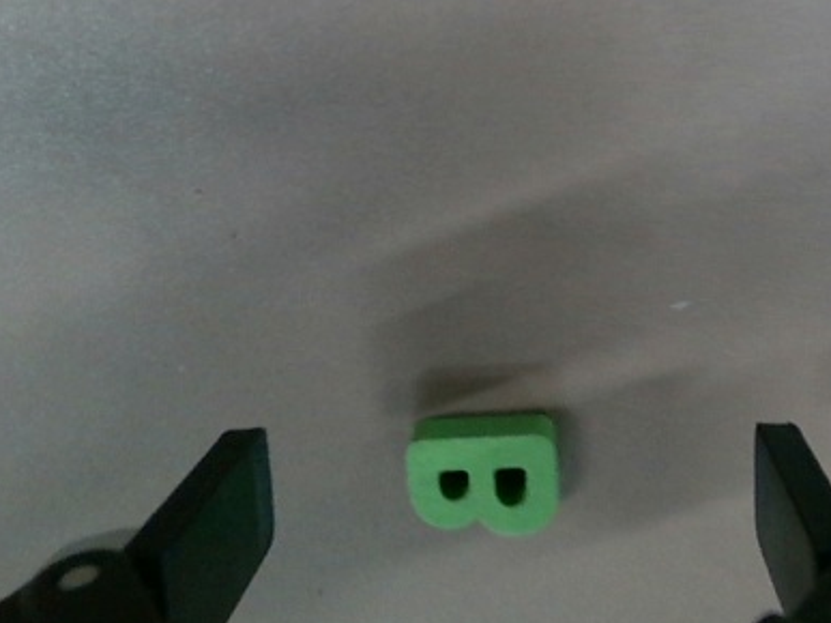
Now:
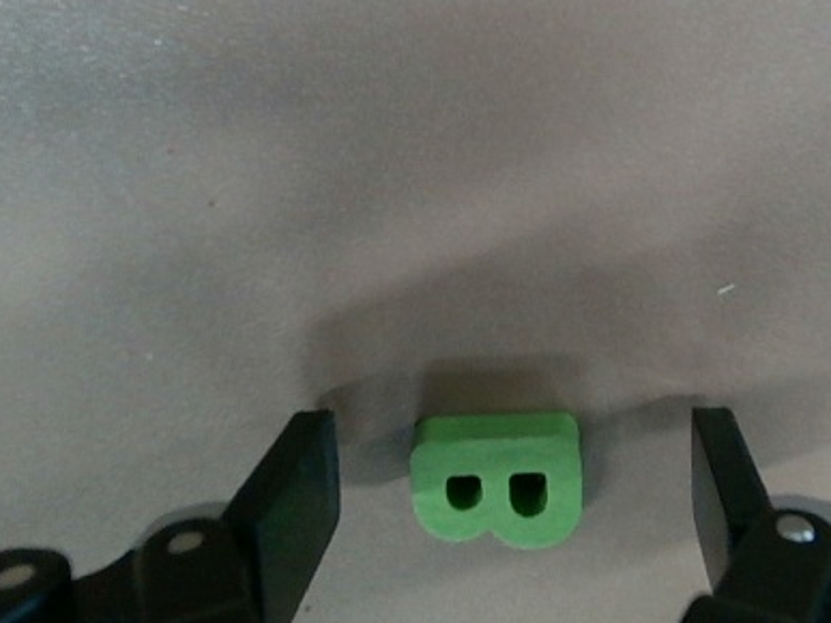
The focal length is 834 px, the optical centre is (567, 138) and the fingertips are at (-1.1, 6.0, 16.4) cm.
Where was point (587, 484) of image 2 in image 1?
[565, 475]
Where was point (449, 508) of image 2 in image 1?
[442, 499]
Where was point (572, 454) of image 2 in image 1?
[549, 451]
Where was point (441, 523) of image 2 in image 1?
[435, 512]
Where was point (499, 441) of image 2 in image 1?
[483, 439]
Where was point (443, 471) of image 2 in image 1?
[435, 466]
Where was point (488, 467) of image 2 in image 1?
[475, 462]
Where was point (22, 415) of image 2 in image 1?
[73, 420]
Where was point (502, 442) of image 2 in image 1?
[486, 440]
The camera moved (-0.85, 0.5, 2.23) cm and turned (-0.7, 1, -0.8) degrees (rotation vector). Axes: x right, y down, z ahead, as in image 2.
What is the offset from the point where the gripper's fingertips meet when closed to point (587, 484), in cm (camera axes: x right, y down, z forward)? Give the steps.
Same point in image 1: (565, 475)
Lens distortion: small
With the camera's turn undone = (565, 475) rotated by (0.7, -1, 0.8) degrees = (546, 463)
Disparity in x = 546 - 587 = -41 px
Pixels from centre = 546 - 567 = -21 px
Depth = (focal length × move right - pixels from centre × move ahead) / disparity = (834 × (-0.85) - (-21) × 2.23) / (-41) = (-708.9 - (-46.83)) / (-41) = -662.07 / (-41) = 16.1 cm
Right of the camera = (x - centre x) × depth / focal length = (587 - 567) × 16.1 / 834 = 0.4 cm
Down from the camera = (y - centre y) × depth / focal length = (484 - 138) × 16.1 / 834 = 6.7 cm
Offset = (right, down, depth) - fingertips = (0.4, 6.7, 16.1) - (-1.1, 6.0, 16.4) = (1.5, 0.7, -0.3) cm
Between the fingers? yes
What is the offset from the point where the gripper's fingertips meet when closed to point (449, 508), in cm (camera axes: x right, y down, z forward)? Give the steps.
Same point in image 1: (442, 499)
Lens distortion: small
With the camera's turn undone = (442, 499) rotated by (0.7, -1, 0.8) degrees = (423, 486)
Disparity in x = 423 - 449 = -26 px
Pixels from centre = 423 - 567 = -144 px
Depth = (focal length × move right - pixels from centre × move ahead) / disparity = (834 × (-0.85) - (-144) × 2.23) / (-26) = (-708.9 - (-321.12)) / (-26) = -387.78 / (-26) = 14.9 cm
Right of the camera = (x - centre x) × depth / focal length = (449 - 567) × 14.9 / 834 = -2.1 cm
Down from the camera = (y - centre y) × depth / focal length = (508 - 138) × 14.9 / 834 = 6.6 cm
Offset = (right, down, depth) - fingertips = (-2.1, 6.6, 14.9) - (-1.1, 6.0, 16.4) = (-1.0, 0.6, -1.5) cm
Between the fingers? yes
